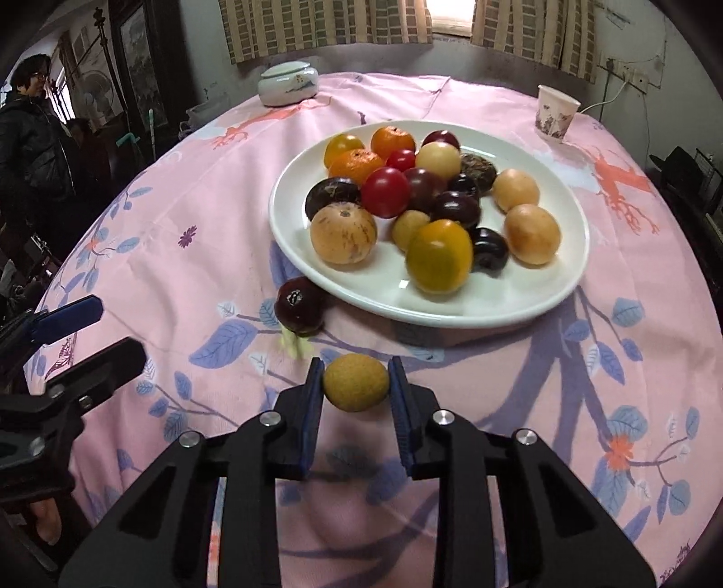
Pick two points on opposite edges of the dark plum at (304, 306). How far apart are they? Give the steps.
Real span: about 2.8 cm
Edge pixels: (276, 298), (323, 312)
Span in pixels = sqrt((323 - 276)^2 + (312 - 298)^2) = 49 px
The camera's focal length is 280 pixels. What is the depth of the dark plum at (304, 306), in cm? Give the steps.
Distance from the camera = focal length * real span / span in pixels = 280 * 2.8 / 49 = 16.0 cm
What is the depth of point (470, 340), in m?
0.15
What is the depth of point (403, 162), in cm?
21.6
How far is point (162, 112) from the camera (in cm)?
101.1
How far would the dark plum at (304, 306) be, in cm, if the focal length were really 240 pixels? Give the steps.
Distance from the camera = focal length * real span / span in pixels = 240 * 2.8 / 49 = 13.7 cm
